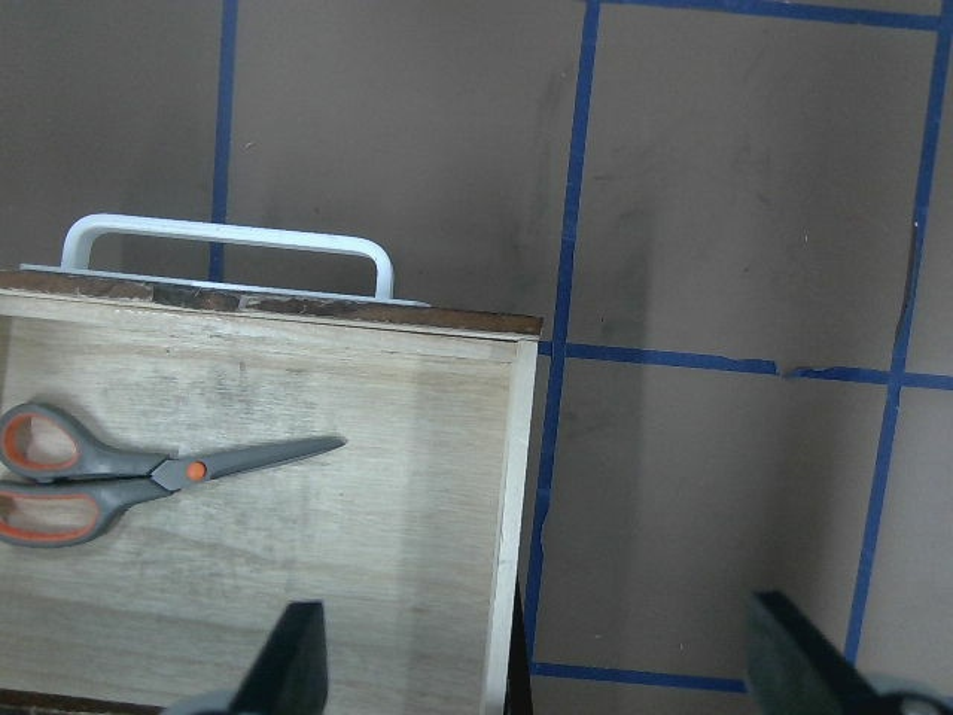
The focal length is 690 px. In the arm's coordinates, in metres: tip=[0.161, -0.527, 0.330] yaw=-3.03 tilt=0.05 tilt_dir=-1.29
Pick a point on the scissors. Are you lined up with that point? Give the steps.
Scissors: at (87, 483)
Where the gripper would land: (511, 462)
Error right in the picture ≈ -0.227 m
Error up in the picture ≈ -0.014 m
Picture right, in the arm's axes = (cos(yaw), sin(yaw)) = (cos(-3.03), sin(-3.03)) = (-0.994, -0.111)
Picture up, in the arm's axes = (-sin(yaw), cos(yaw)) = (0.111, -0.994)
Move = error right × picture right + error up × picture up = -0.227 × (-0.994, -0.111) + (-0.014) × (0.111, -0.994) = (0.224, 0.039) m
Target = tip + move = (0.161, -0.527) + (0.224, 0.039) = (0.385, -0.488) m
Length of the move = √(0.224² + 0.039²) = 0.227 m
Lined up (within 0.02 m)? 0.227 ≥ 0.02, so no
